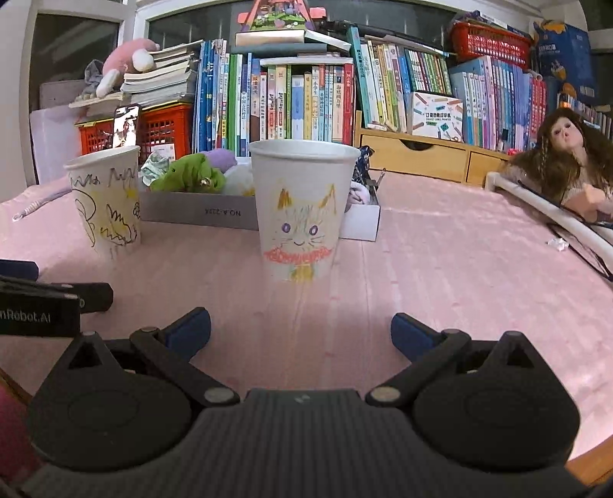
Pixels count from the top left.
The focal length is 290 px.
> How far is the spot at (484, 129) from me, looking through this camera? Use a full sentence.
The distance from the camera to the spot at (484, 129) is 19.5 inches.
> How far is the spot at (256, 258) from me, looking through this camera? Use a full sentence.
The distance from the camera to the spot at (256, 258) is 8.7 inches.
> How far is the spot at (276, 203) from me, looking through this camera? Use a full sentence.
The distance from the camera to the spot at (276, 203) is 6.7 inches.
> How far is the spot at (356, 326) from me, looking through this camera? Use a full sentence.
The distance from the camera to the spot at (356, 326) is 6.2 inches.
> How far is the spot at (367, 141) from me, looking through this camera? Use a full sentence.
The distance from the camera to the spot at (367, 141) is 21.0 inches.
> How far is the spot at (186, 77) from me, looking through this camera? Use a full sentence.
The distance from the camera to the spot at (186, 77) is 19.5 inches.
